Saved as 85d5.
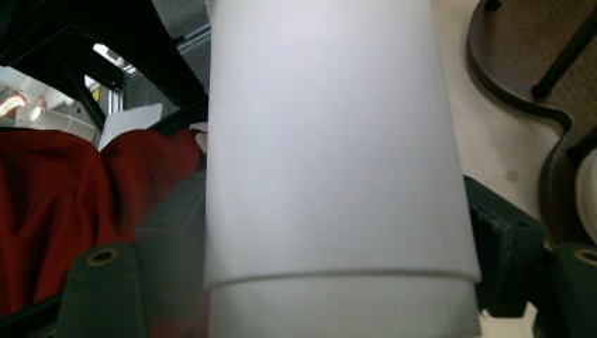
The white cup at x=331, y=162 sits 58 millimeters from the camera.
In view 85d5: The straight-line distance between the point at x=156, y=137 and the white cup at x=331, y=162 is 350 millimeters.
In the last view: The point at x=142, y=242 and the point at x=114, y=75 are 1677 millimeters apart.
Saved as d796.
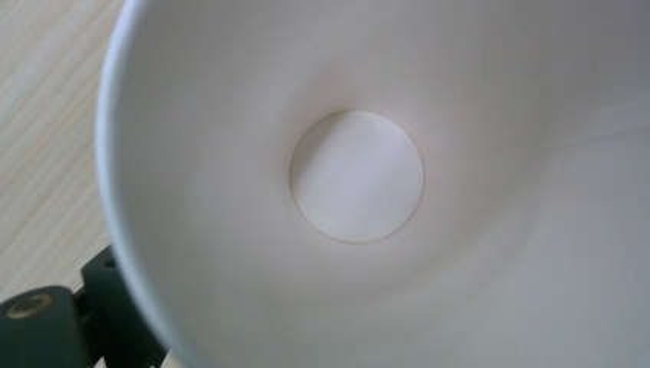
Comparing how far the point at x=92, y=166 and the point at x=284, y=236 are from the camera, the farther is the point at x=92, y=166.
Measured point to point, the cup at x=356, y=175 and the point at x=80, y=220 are 140 millimeters apart.
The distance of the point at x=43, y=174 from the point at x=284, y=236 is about 148 millimeters.
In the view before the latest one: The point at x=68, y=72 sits 1244 millimeters from the camera.
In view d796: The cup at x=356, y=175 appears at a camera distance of 86 millimeters.
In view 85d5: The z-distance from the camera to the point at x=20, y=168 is 309 millimeters.
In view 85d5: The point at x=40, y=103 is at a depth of 1603 millimeters.
